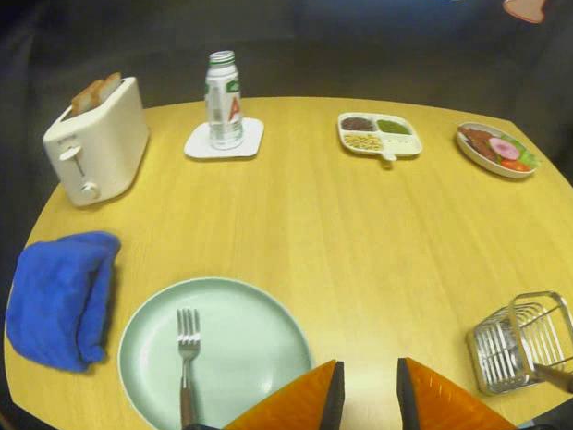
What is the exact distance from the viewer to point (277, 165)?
484 millimetres

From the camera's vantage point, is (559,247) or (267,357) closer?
(267,357)

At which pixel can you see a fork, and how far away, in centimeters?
(188, 351), 26.3 centimeters

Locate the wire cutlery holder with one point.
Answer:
(527, 341)

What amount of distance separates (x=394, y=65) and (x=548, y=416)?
1.653 m

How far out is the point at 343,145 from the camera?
0.532 metres

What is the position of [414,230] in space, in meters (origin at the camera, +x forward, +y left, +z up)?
(0.383, -0.175, -0.024)

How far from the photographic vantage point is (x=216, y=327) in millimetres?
284

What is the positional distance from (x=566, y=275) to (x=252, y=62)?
0.789m

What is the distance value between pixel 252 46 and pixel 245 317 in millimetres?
612

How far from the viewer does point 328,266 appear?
34.5 cm

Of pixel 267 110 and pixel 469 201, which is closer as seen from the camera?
pixel 469 201

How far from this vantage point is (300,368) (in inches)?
9.64

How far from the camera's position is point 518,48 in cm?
47.9

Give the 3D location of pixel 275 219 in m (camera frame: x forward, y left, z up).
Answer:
(0.401, 0.015, -0.007)

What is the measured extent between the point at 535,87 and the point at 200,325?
1013mm

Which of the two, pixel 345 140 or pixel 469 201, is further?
pixel 345 140

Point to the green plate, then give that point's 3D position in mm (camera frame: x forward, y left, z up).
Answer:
(257,336), at (277, 36, -136)

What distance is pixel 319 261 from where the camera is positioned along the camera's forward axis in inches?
13.83

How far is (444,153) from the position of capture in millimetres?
528
